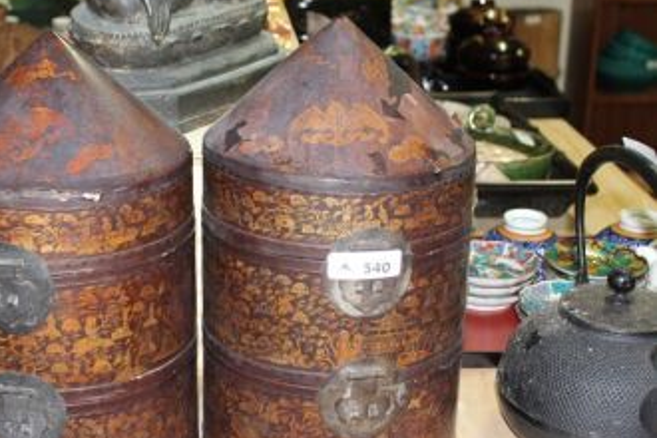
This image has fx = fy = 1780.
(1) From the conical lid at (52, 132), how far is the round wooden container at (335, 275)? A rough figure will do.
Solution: 0.3 metres
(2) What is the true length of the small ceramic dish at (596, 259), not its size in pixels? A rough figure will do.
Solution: 0.1 metres
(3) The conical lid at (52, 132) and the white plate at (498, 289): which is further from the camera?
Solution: the white plate
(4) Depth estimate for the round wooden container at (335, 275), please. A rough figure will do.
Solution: 1.5 metres
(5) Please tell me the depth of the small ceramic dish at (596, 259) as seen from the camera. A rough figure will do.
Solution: 2.0 metres
